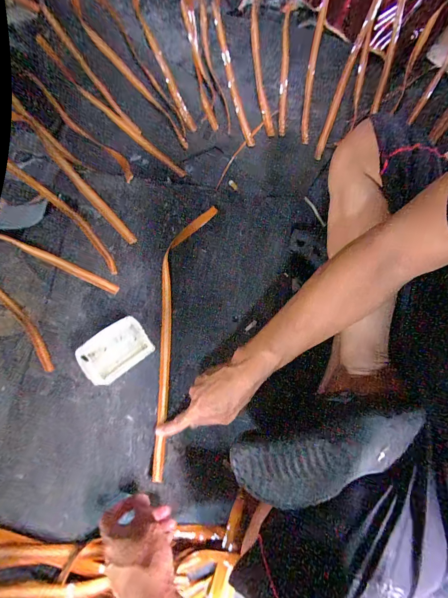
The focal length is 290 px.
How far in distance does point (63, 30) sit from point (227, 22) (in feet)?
1.260

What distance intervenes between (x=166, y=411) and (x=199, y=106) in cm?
64.4

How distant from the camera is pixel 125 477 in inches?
16.91

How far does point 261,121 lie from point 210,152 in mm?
142

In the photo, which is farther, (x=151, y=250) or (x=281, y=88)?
(x=281, y=88)

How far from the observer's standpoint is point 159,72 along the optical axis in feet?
2.174

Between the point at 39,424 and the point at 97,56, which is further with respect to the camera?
the point at 97,56

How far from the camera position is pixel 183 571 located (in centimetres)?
39.8

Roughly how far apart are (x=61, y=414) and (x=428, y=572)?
51.9 cm

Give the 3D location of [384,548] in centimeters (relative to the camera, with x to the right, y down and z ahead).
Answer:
(18.2, 28.4, 32.9)

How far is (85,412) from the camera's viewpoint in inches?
17.79

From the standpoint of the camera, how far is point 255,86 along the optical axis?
67.6 cm

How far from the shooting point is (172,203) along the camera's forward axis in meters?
0.549

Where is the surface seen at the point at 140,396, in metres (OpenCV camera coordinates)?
(-0.134, 0.158, 0.468)

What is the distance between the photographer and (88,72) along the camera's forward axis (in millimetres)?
653

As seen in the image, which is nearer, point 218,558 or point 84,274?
point 218,558

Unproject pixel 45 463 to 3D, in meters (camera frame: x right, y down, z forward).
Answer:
(-0.265, 0.244, 0.429)

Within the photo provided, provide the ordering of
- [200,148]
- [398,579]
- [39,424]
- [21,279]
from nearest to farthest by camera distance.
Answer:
[398,579] < [39,424] < [21,279] < [200,148]

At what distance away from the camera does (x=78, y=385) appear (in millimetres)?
457

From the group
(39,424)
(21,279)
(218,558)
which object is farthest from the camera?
(21,279)

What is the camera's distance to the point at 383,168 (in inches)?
16.04

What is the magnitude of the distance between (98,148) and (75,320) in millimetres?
387

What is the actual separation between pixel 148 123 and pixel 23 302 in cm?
45.6
